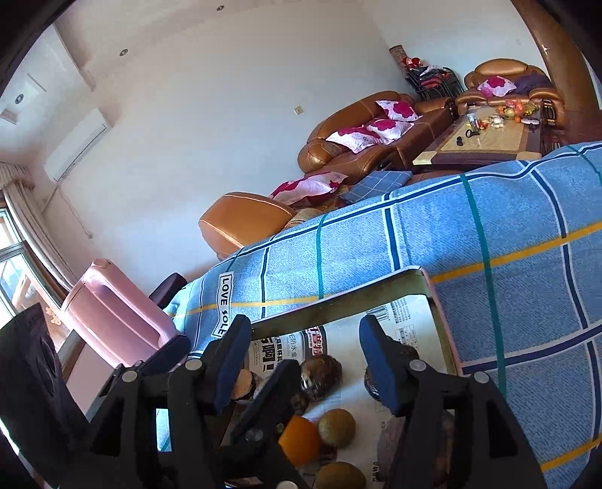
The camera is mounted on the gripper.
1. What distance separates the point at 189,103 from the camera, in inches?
It's 66.5 in away.
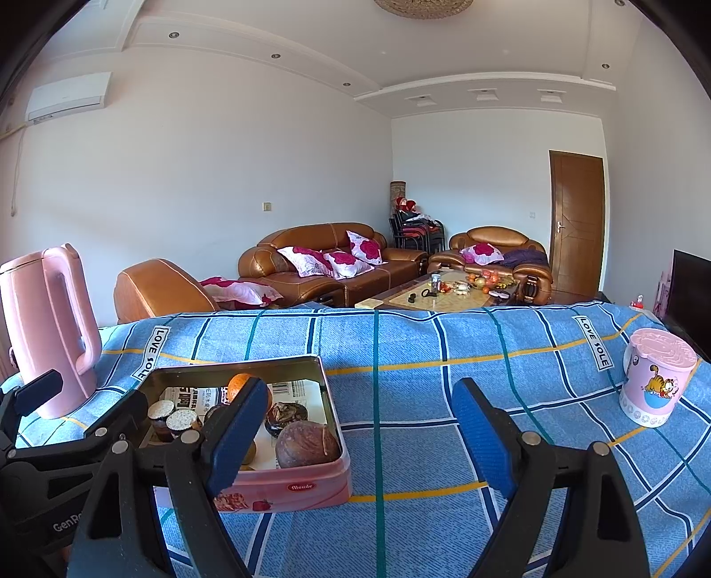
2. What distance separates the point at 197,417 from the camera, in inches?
It's 7.8 in away.
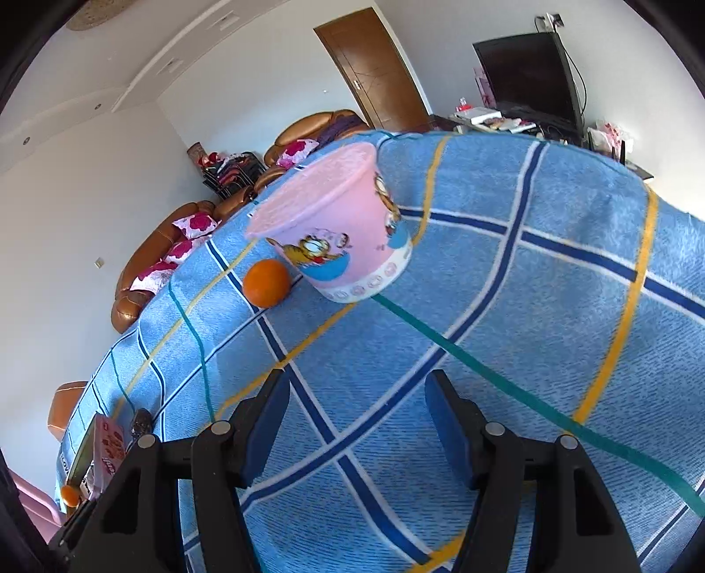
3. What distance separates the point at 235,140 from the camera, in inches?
It's 126.2 in away.
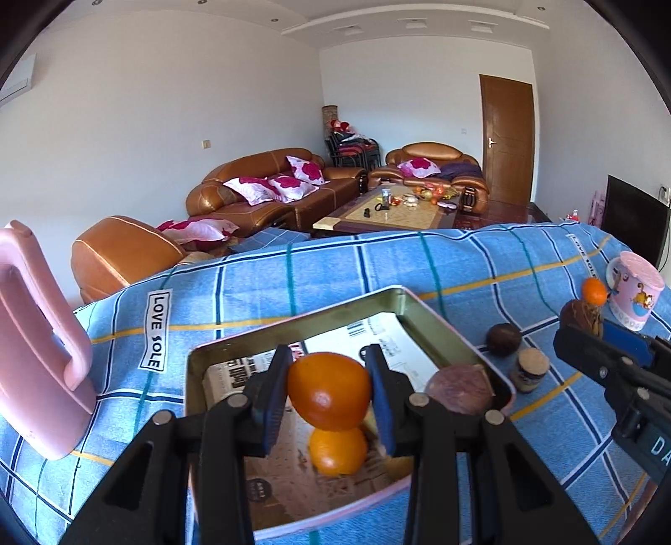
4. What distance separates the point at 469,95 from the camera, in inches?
It's 101.4 in away.
